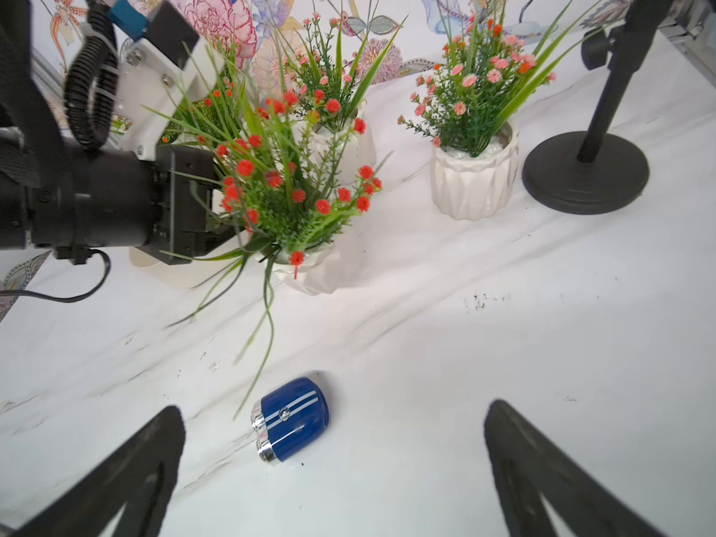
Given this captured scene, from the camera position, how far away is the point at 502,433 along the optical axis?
3.71 inches

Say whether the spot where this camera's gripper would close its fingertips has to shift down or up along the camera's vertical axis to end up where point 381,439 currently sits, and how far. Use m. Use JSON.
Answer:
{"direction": "down", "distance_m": 0.097}

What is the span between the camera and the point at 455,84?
27.1 cm

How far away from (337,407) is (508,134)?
1.004ft

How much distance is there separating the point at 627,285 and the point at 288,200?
315 millimetres

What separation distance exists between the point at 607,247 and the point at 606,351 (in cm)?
10.3

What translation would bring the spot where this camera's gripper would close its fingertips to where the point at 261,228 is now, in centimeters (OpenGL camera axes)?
(-5.9, 7.4, -10.7)

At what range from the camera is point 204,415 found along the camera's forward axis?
0.327 metres

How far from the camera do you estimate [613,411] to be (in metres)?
0.257

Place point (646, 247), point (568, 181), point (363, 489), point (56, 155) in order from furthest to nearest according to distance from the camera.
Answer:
point (568, 181)
point (646, 247)
point (363, 489)
point (56, 155)

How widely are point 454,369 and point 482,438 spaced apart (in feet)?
0.179

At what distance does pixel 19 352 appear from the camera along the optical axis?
0.445 metres

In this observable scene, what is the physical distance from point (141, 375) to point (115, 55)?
36.0cm

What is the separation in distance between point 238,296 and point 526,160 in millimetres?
404

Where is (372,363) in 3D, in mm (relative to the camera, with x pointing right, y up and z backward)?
(12, -90, -317)

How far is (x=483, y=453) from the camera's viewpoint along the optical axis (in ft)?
0.855

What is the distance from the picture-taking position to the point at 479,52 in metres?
0.291

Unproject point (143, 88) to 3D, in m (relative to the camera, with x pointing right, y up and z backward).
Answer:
(-0.133, 0.104, -0.170)

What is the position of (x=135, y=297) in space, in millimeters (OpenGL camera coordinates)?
(-356, -43, -447)

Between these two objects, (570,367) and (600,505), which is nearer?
(600,505)

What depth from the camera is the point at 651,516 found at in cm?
22.6

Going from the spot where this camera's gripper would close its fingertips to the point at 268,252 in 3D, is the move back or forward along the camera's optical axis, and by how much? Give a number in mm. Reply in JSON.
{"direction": "forward", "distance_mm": 124}

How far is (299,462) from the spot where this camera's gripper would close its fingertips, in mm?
230

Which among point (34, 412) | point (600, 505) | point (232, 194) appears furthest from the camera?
point (34, 412)

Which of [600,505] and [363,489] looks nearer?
[600,505]

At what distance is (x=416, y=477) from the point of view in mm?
261
